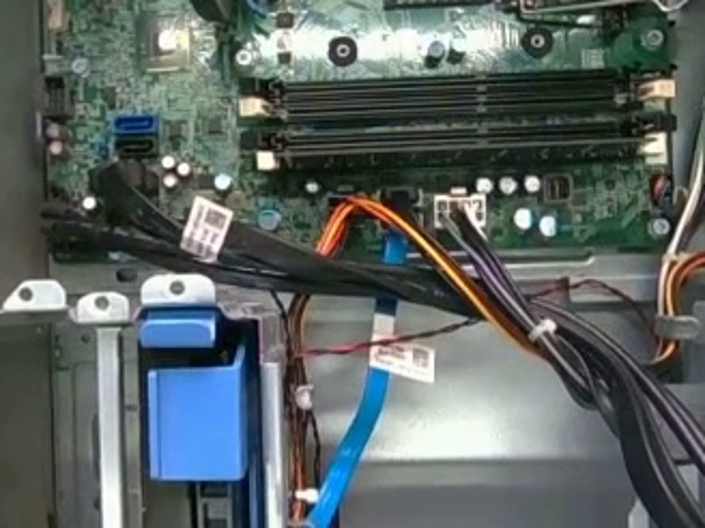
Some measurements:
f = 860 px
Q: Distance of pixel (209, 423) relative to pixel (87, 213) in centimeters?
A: 15.7 cm
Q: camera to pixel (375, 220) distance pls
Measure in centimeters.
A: 33.1 cm
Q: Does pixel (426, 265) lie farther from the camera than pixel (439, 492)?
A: No
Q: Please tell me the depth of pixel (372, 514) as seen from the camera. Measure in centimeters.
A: 35.2 cm
